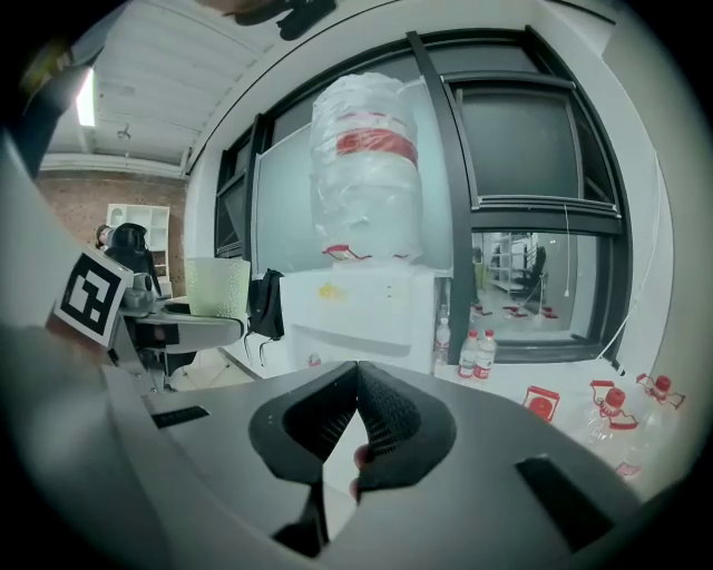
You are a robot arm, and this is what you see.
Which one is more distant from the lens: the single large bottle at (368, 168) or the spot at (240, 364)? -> spot at (240, 364)
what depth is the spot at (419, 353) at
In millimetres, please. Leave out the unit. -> 229
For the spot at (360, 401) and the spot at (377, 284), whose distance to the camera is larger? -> spot at (377, 284)
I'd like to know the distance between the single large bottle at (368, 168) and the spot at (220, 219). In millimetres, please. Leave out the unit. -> 2378
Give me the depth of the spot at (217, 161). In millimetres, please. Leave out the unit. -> 1576
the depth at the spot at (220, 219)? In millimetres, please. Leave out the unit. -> 1729
